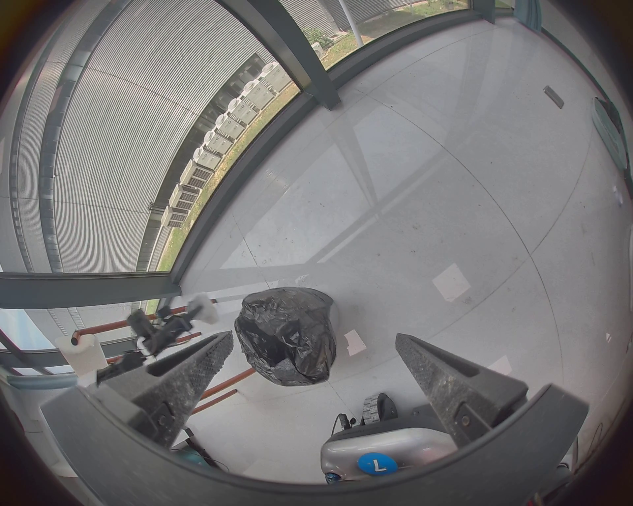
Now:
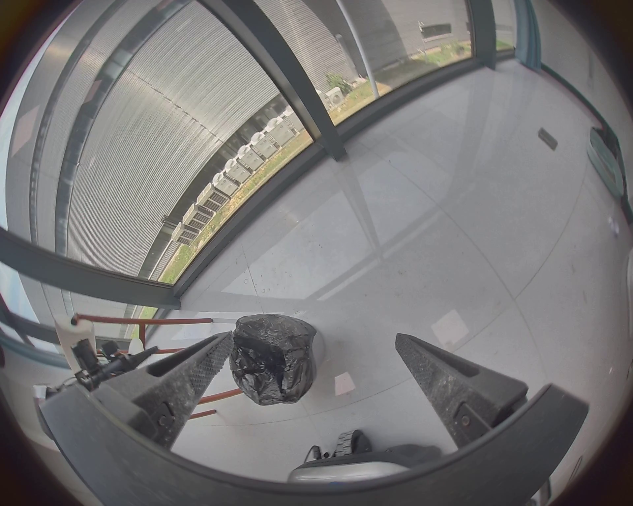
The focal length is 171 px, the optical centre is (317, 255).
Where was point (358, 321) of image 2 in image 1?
[372, 282]
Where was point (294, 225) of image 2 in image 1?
[288, 186]
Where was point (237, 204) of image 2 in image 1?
[222, 176]
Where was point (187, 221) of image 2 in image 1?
[174, 204]
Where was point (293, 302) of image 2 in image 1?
[299, 270]
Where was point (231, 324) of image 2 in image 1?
[236, 301]
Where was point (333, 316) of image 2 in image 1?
[344, 280]
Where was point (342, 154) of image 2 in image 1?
[335, 102]
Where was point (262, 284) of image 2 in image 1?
[262, 255]
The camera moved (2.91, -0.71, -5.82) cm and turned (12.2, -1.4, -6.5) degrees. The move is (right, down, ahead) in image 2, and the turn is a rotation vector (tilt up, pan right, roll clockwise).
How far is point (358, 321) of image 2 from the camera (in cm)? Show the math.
In image 1: (372, 282)
Lens distortion: small
Without the rotation = (372, 282) rotated by (-12.2, 1.4, 6.5) degrees = (374, 329)
Disparity in x = 374 - 358 = 16 px
Pixels from centre = 374 - 317 = 57 px
Depth = (focal length * move right - pixels from centre * move ahead) / disparity = (171 * 2.91 - 57 * (-5.82)) / 16 = (497.61 - (-331.74)) / 16 = 829.35 / 16 = 51.8 cm
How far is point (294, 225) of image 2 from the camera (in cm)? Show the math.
In image 1: (288, 186)
Lens distortion: small
Without the rotation = (288, 186) rotated by (-12.2, 1.4, 6.5) degrees = (299, 223)
Disparity in x = 299 - 294 = 5 px, too small to triangulate
Depth: about 73.7 cm
